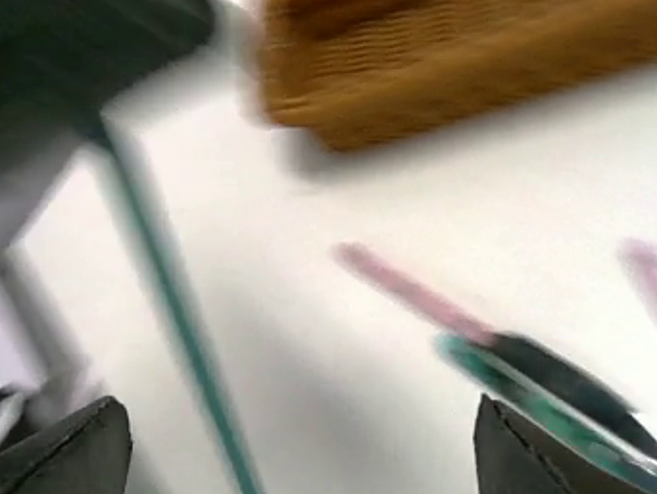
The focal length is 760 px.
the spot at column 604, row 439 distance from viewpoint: 13.4 in
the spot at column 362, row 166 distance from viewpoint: 19.4 in
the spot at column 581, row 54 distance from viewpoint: 15.6 in
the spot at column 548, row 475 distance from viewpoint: 4.0 in
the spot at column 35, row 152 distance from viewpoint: 6.2 in
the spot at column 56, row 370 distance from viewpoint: 23.1 in
